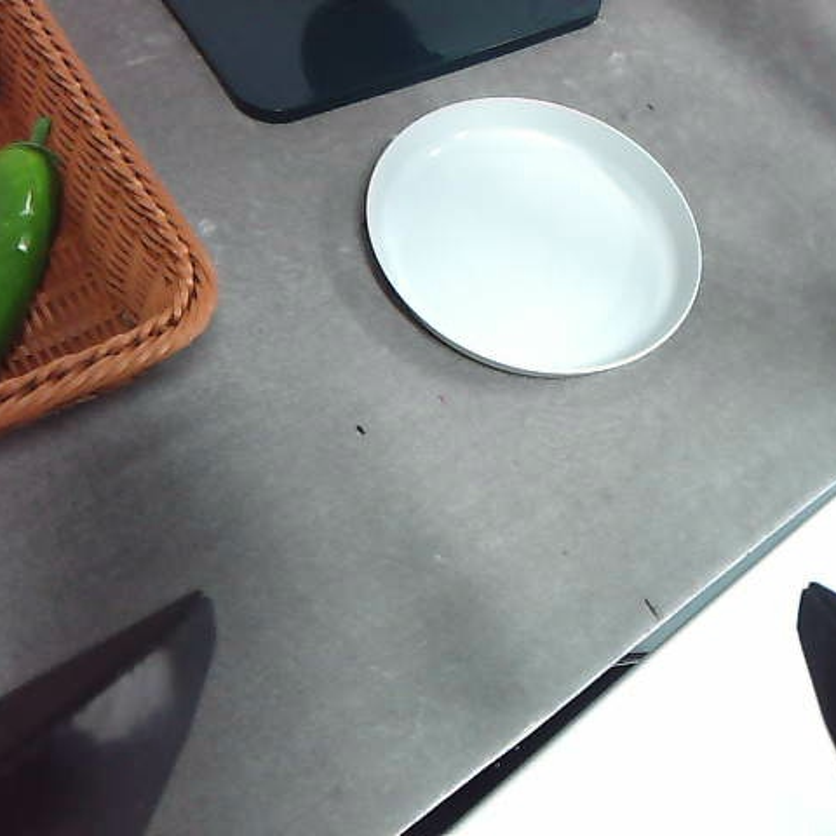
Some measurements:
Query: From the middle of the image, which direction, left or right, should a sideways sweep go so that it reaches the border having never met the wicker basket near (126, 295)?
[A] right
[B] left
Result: A
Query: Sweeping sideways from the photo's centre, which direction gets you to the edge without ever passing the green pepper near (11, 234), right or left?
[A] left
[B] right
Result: B
